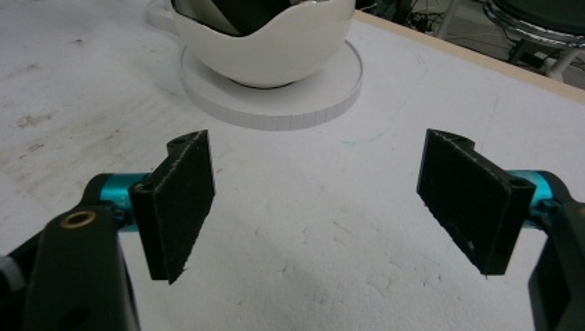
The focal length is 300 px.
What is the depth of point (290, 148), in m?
0.220
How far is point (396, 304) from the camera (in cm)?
15.4
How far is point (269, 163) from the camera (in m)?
0.209
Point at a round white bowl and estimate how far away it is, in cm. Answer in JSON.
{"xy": [266, 58], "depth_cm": 19.3}
